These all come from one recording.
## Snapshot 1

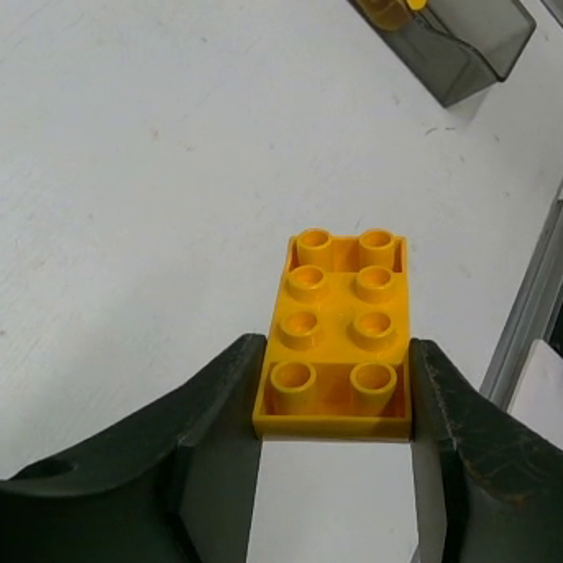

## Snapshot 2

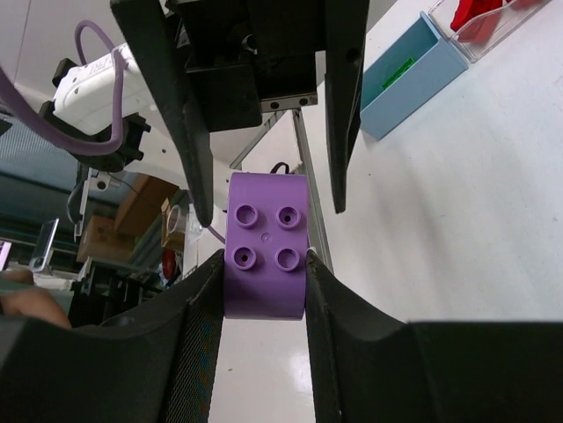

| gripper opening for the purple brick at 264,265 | 31 mm |
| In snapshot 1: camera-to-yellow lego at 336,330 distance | 148 mm |
